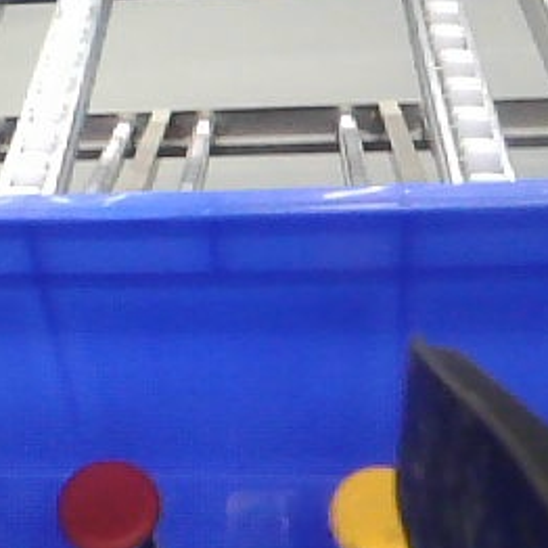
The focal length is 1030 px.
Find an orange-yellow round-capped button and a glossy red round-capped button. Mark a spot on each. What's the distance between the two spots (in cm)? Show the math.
Orange-yellow round-capped button: pixel (364, 513), depth: about 36.3 cm
Glossy red round-capped button: pixel (109, 503), depth: about 38.2 cm
Difference across the image: about 9.0 cm
Depth difference = 38.2 - 36.3 = 1.9 cm
Straight-line distance = sqrt(difference across the image^2 + depth difference^2) = sqrt(9.0^2 + 1.9^2) = 9.2 cm
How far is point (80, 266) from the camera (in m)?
0.395
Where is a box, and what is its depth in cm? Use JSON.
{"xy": [212, 339], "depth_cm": 41.3}
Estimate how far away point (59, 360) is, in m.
0.429
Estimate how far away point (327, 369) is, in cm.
41.8
